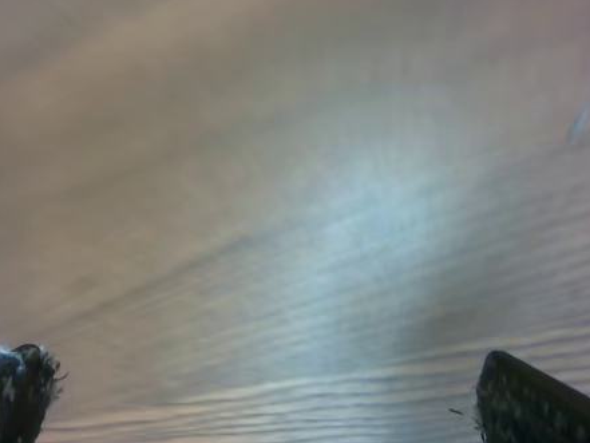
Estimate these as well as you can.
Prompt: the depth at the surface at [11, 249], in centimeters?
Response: 42.5 cm

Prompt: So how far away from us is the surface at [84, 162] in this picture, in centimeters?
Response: 41.5 cm

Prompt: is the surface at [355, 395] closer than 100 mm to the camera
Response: no

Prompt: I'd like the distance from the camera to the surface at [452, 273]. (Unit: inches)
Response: 12.7 in

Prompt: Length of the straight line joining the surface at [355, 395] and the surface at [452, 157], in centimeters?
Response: 19.3 cm

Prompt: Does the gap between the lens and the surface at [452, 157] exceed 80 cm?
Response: no

